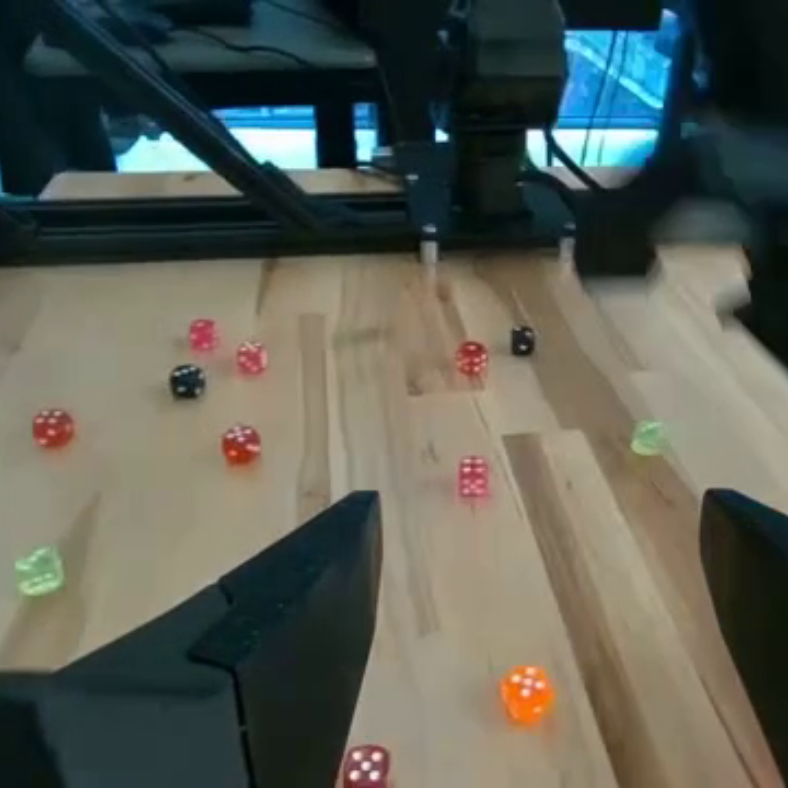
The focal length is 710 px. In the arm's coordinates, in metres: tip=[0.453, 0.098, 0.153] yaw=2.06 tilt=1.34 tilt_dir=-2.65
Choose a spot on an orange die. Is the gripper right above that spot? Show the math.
Orange die: pixel (524, 694)
Spot straight below the gripper: below the picture
Offset right in the picture ~ 0.003 m
Offset up in the picture ~ 0.064 m
Picture right, in the arm's axes = (cos(yaw), sin(yaw)) = (cos(2.06), sin(2.06)) = (-0.470, 0.883)
Picture up, in the arm's axes = (-sin(yaw), cos(yaw)) = (-0.883, -0.470)
Move = offset right * picture right + offset up * picture up = 0.003 * (-0.470, 0.883) + 0.064 * (-0.883, -0.470) = (-0.058, -0.027) m
Target = tip + move = (0.453, 0.098) + (-0.058, -0.027) = (0.395, 0.071) m
Distance to move = sqrt((-0.058)**2 + (-0.027)**2) = 0.064 m
Lined up (within 0.02 m)? 0.064 >= 0.02, so no
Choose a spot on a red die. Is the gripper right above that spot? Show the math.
Red die: pixel (471, 476)
Spot straight below the gripper: below the picture
Offset right in the picture ~ -0.016 m
Offset up in the picture ~ 0.176 m
Picture right, in the arm's axes = (cos(yaw), sin(yaw)) = (cos(2.06), sin(2.06)) = (-0.470, 0.883)
Picture up, in the arm's axes = (-sin(yaw), cos(yaw)) = (-0.883, -0.470)
Move = offset right * picture right + offset up * picture up = -0.016 * (-0.470, 0.883) + 0.176 * (-0.883, -0.470) = (-0.148, -0.097) m
Target = tip + move = (0.453, 0.098) + (-0.148, -0.097) = (0.305, 0.001) m
Distance to move = sqrt((-0.148)**2 + (-0.097)**2) = 0.177 m
Lined up (within 0.02 m)? 0.177 >= 0.02, so no
